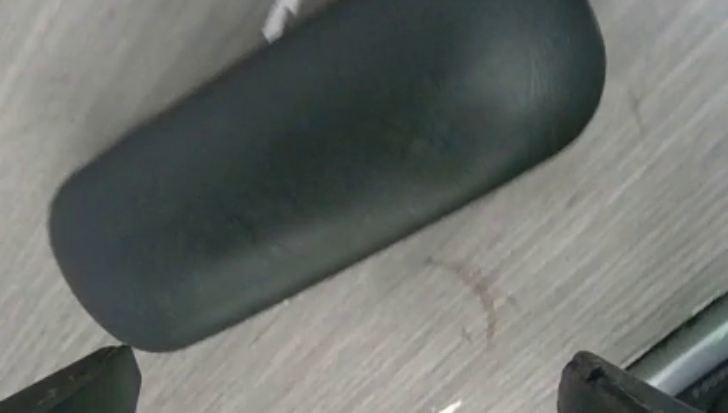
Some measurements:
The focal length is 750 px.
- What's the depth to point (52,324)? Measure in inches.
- 10.0 in from the camera.
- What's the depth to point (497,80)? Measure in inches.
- 7.0 in from the camera.
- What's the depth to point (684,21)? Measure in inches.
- 7.8 in from the camera.
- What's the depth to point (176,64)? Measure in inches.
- 8.6 in from the camera.
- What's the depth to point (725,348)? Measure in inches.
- 8.9 in from the camera.
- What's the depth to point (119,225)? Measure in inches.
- 8.0 in from the camera.
